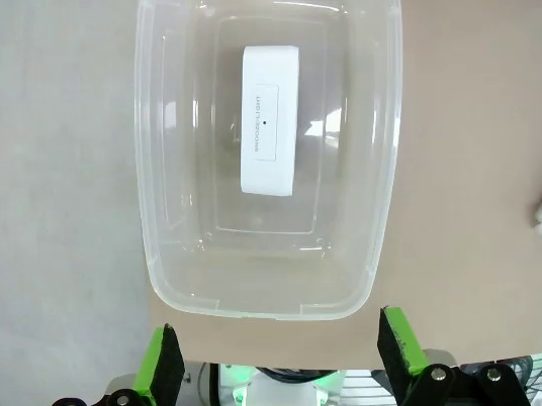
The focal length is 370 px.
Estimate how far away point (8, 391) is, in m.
1.805
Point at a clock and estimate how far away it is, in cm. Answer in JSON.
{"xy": [268, 120], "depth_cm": 30.7}
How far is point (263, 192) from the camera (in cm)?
33.5
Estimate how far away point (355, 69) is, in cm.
34.9
